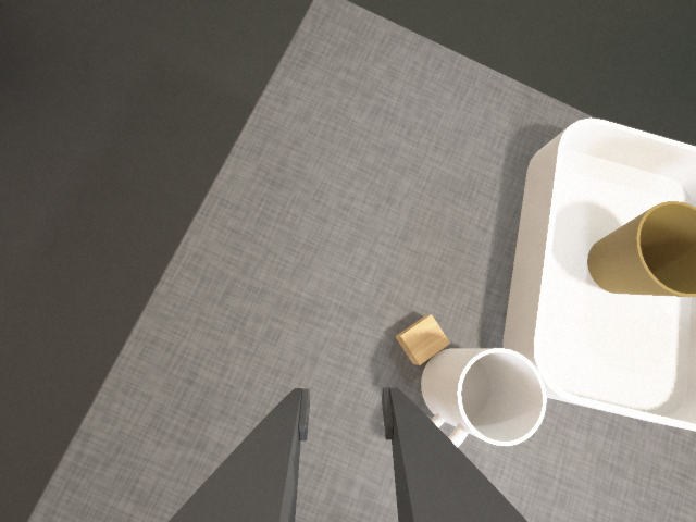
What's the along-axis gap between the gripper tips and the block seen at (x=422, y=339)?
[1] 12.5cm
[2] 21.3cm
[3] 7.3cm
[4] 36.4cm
2
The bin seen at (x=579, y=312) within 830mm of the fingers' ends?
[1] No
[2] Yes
2
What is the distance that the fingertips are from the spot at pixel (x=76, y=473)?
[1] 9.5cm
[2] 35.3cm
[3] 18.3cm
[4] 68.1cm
2
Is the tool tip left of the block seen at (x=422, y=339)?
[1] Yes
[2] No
1
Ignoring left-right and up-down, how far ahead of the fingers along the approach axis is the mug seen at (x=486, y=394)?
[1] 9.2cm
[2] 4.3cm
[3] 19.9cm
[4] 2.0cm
3
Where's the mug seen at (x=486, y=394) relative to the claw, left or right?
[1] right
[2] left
1
